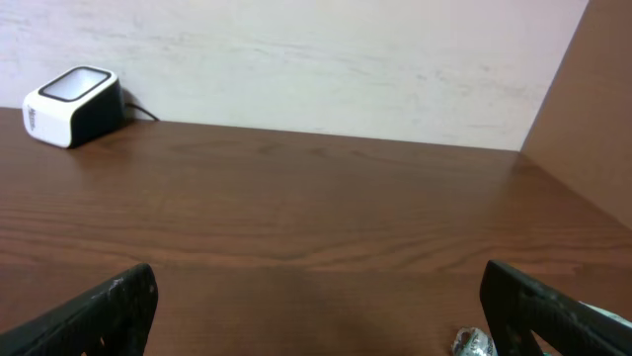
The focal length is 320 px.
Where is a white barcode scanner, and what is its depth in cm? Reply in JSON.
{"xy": [73, 108], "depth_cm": 42.5}
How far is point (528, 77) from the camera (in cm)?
64.5
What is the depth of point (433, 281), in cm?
32.7
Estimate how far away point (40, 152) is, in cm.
43.0
